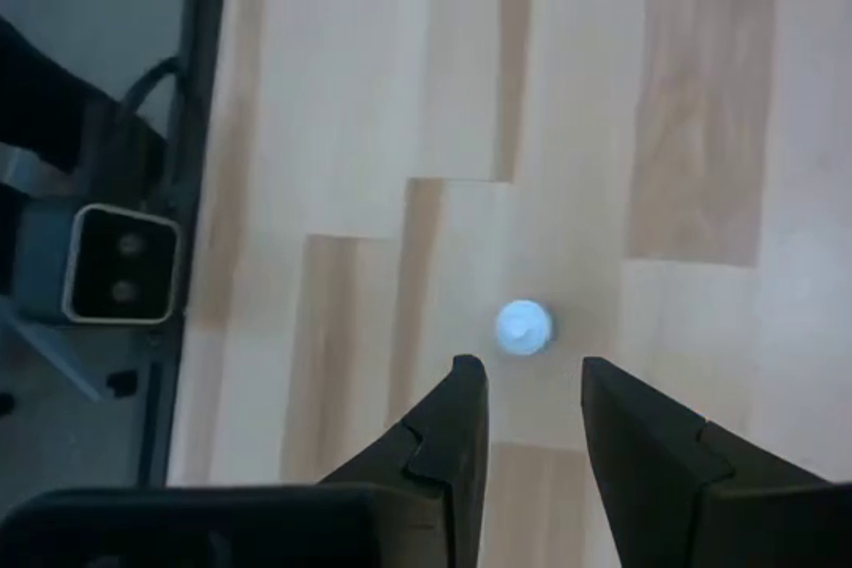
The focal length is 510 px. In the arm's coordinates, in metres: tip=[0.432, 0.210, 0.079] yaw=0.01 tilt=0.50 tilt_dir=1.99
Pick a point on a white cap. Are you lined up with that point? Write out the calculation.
White cap: at (524, 325)
Going straight down, the gripper lands at: (562, 358)
Error right in the image ≈ -0.008 m
Error up in the image ≈ 0.011 m
Image right, in the arm's axes = (cos(yaw), sin(yaw)) = (cos(0.01), sin(0.01)) = (1.000, 0.010)
Image up, in the arm's axes = (-sin(yaw), cos(yaw)) = (-0.010, 1.000)
Move = error right × image right + error up × image up = -0.008 × (1.000, 0.010) + 0.011 × (-0.010, 1.000) = (-0.008, 0.011) m
Target = tip + move = (0.432, 0.210) + (-0.008, 0.011) = (0.424, 0.221) m
Distance to move = √((-0.008)² + 0.011²) = 0.014 m
Lined up (within 0.02 m)? 0.014 < 0.02, so yes
